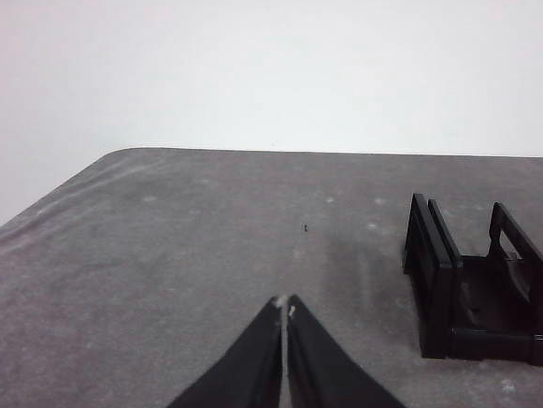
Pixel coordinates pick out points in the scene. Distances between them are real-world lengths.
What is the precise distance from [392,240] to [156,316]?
0.255 metres

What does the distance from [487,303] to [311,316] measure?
0.296 meters

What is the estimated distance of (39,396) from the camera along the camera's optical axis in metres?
0.279

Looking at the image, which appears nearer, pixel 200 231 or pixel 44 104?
pixel 200 231

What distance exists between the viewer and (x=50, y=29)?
2.303 feet

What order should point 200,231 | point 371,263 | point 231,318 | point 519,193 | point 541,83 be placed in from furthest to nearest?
1. point 541,83
2. point 519,193
3. point 200,231
4. point 371,263
5. point 231,318

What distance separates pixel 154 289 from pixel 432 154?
528 millimetres

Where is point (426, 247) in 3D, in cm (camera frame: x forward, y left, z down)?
(31.6, -11.7, 3.3)

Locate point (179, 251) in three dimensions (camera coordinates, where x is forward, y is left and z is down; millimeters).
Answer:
(442, 95, 49)

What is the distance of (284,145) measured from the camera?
0.749 meters

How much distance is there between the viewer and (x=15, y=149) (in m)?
0.788

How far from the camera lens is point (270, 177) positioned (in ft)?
2.071

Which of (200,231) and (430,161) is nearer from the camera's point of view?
(200,231)

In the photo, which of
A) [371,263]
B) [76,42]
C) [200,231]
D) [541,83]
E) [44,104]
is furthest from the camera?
[44,104]

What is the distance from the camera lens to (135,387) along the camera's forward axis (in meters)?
0.284

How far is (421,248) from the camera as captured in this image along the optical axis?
338 millimetres

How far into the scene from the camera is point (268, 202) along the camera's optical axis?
550 millimetres

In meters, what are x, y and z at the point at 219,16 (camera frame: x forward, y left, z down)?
(0.671, 0.081, -0.293)

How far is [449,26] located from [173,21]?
0.426 meters

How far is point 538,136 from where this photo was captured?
0.696m

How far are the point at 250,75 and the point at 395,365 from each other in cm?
53.6

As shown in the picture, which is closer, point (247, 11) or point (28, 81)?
point (247, 11)

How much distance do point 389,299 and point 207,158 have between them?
0.436 metres
